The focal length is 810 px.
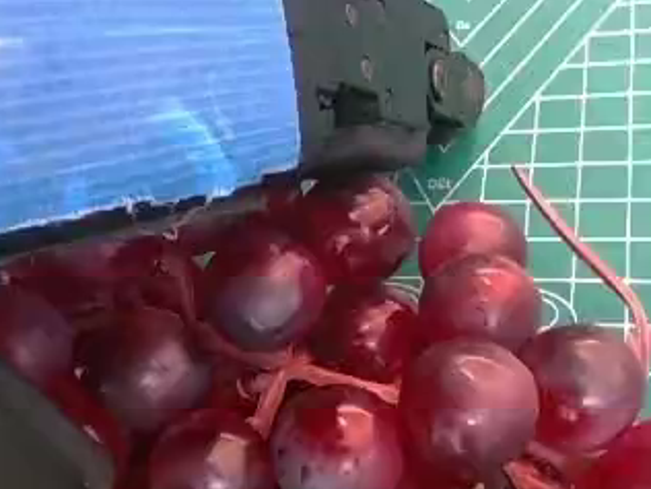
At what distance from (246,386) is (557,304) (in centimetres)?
6.8

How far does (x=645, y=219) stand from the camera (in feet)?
0.523

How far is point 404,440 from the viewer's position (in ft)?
0.333

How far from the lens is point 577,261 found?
157mm

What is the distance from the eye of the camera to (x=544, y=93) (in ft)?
0.617

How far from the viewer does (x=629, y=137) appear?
0.174 meters

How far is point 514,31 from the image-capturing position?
20.4 cm

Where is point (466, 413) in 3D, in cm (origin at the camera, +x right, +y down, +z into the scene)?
(1.7, 2.1, 9.7)

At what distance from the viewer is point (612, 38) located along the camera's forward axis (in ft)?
0.638

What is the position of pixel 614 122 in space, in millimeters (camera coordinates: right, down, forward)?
(61, -25, 178)

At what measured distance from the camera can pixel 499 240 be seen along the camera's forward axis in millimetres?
127

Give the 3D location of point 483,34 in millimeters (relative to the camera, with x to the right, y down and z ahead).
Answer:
(38, -50, 206)

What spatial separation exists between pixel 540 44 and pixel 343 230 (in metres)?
0.101

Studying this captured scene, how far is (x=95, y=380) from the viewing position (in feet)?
0.351
